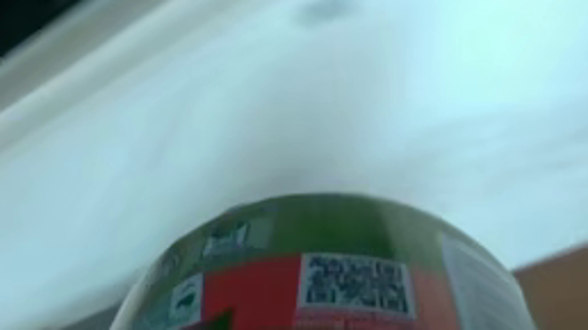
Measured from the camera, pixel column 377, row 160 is 53.2 centimetres away.
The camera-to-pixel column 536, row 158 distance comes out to 53.5 centimetres.
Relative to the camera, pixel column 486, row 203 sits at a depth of 57.4 centimetres.
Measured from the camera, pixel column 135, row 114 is 48.5 centimetres away.
